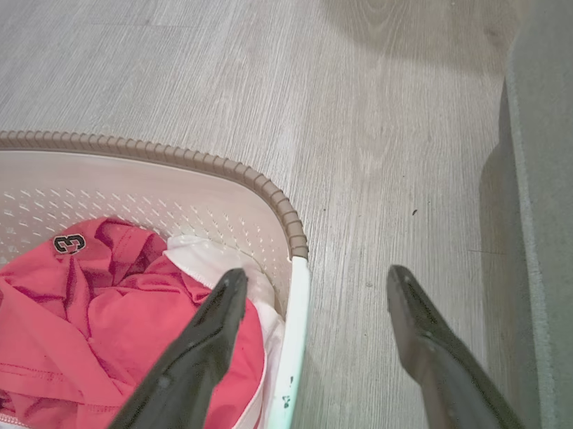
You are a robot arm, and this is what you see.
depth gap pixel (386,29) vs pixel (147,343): 218 millimeters
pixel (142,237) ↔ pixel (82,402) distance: 118 millimeters
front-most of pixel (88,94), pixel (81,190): Pixel (81,190)
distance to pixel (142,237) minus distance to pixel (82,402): 66 millimeters
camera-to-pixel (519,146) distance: 231 millimeters
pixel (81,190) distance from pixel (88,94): 272 millimeters
